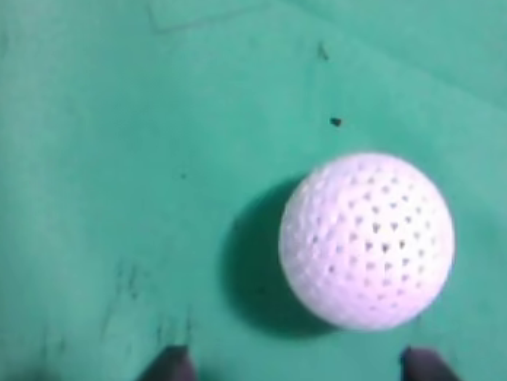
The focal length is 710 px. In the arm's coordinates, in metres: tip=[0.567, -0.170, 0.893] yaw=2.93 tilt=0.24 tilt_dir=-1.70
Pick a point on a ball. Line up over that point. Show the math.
Ball: pixel (367, 240)
Going straight down, the gripper lands at: (290, 277)
Error right in the image ≈ 0.016 m
Error up in the image ≈ 0.010 m
Image right, in the arm's axes = (cos(yaw), sin(yaw)) = (cos(2.93), sin(2.93)) = (-0.978, 0.210)
Image up, in the arm's axes = (-sin(yaw), cos(yaw)) = (-0.210, -0.978)
Move = error right × image right + error up × image up = 0.016 × (-0.978, 0.210) + 0.010 × (-0.210, -0.978) = (-0.018, -0.006) m
Goal = tip + move = (0.567, -0.170) + (-0.018, -0.006) = (0.549, -0.176) m
Length of the move = √((-0.018)² + (-0.006)²) = 0.019 m
Lined up before the move (within 0.02 m)? 0.019 < 0.02, so yes
